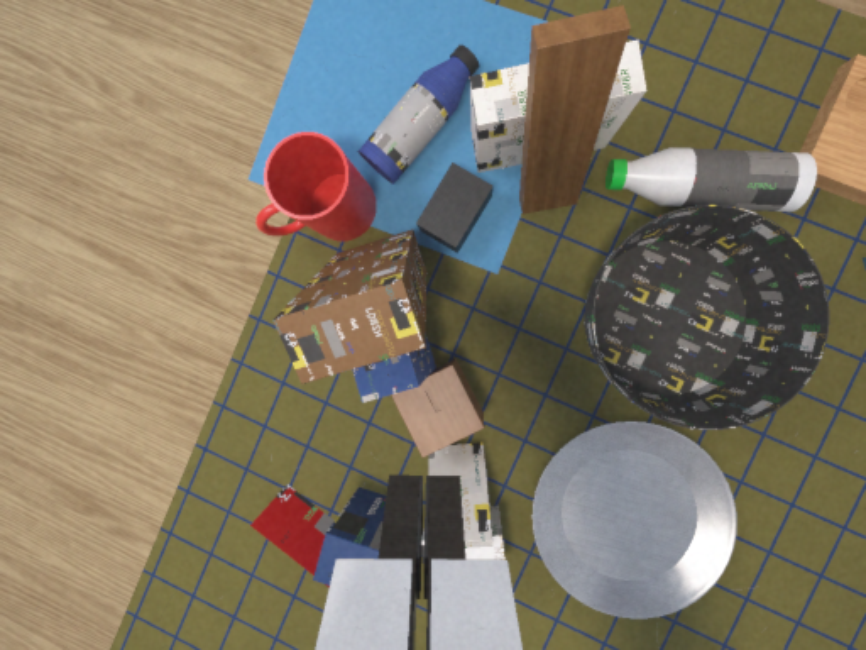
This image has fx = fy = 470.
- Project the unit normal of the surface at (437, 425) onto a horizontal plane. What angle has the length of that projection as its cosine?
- 90°
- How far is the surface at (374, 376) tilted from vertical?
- 90°
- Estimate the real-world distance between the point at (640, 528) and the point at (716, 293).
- 26.2 cm
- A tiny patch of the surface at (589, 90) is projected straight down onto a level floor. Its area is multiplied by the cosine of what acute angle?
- 74°
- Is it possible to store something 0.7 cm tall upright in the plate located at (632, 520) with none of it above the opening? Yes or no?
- yes
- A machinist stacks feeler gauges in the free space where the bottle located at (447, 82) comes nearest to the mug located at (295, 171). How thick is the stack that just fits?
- 1.6 cm
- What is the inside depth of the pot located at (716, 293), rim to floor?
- 9.4 cm
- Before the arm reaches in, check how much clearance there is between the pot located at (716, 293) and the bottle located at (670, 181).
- 2.4 cm
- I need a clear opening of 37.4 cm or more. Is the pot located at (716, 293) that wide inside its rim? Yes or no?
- no
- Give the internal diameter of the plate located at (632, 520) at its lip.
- 20.3 cm
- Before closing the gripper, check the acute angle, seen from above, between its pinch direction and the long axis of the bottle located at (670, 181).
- 4°
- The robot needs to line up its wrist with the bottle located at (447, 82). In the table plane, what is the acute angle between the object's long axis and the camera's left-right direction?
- 49°
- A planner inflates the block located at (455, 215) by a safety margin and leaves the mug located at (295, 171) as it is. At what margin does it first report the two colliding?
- 5.5 cm
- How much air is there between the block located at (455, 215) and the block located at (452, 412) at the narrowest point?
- 11.6 cm
